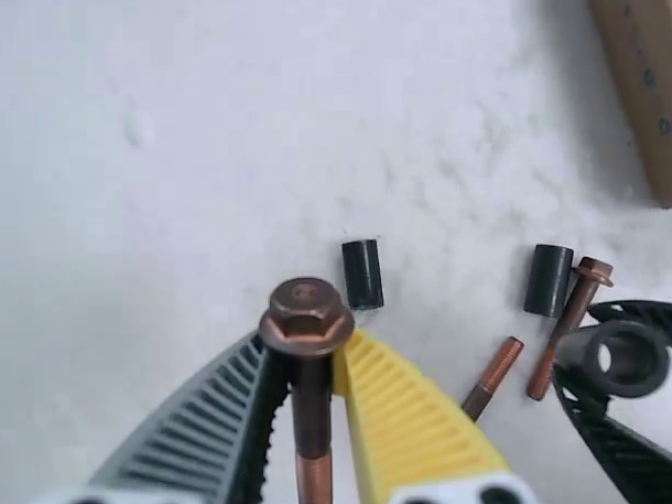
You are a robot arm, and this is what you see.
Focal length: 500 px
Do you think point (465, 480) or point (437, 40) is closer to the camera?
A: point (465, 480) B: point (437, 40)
A
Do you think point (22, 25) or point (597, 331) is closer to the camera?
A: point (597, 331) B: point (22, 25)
A
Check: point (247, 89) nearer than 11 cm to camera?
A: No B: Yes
A
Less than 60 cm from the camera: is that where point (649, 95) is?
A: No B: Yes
B
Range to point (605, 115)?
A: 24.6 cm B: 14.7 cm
A
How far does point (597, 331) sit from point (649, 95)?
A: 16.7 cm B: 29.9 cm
A
